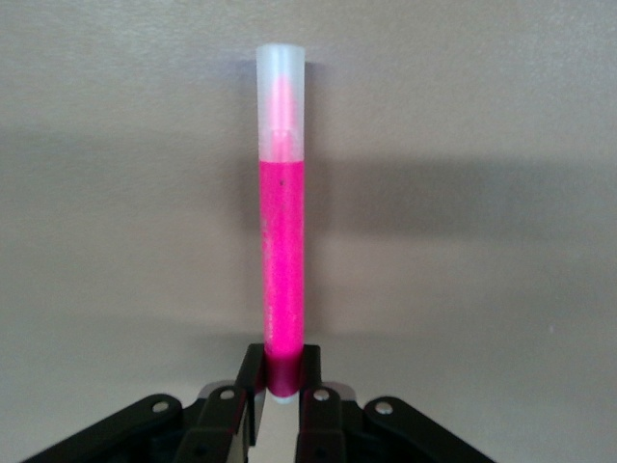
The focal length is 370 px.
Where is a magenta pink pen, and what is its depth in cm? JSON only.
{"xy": [280, 62], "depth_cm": 10.8}
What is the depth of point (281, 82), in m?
0.109
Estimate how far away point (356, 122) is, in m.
0.136
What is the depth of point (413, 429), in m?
0.100
